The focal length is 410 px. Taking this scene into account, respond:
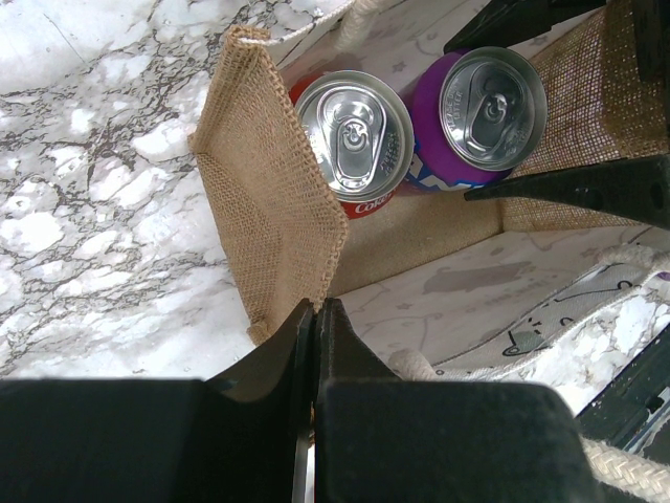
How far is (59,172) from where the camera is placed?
0.775 feet

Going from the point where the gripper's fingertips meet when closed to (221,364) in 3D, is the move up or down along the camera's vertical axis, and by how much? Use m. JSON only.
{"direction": "down", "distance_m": 0.051}

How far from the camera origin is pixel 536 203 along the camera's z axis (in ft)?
0.905

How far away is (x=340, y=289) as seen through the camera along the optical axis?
0.288m

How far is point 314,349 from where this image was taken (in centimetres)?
10.1

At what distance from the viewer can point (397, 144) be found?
0.572 ft

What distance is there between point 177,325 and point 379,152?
17.1 centimetres

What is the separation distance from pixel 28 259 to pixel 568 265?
0.300 m

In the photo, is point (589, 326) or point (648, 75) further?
point (589, 326)

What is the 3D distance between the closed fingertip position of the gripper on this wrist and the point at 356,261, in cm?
14.4

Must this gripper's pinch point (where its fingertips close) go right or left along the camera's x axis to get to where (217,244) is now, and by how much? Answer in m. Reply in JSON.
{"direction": "left", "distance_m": 0.071}

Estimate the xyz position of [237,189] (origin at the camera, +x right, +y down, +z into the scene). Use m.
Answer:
(-0.056, -0.037, 0.226)

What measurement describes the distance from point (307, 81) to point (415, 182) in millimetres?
86

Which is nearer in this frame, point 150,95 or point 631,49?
point 631,49

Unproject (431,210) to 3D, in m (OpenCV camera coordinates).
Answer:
(0.069, -0.035, 0.307)

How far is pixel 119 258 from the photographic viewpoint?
9.74 inches

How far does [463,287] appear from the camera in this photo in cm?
24.7

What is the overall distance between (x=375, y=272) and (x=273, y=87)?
0.183 metres

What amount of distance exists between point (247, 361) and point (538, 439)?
2.69 inches

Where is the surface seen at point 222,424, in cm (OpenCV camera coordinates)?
(-1.1, 1.6, 3.8)

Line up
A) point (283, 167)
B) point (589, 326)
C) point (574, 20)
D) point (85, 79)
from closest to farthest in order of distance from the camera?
point (283, 167), point (574, 20), point (85, 79), point (589, 326)

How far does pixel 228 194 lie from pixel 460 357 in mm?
152

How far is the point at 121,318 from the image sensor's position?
0.249 metres

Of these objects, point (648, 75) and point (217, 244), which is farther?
point (217, 244)

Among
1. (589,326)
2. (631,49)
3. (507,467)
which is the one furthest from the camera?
(589,326)

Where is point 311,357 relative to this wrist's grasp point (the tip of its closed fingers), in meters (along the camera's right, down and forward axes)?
(0.001, 0.005, -0.052)

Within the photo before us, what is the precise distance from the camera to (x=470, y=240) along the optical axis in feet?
1.035
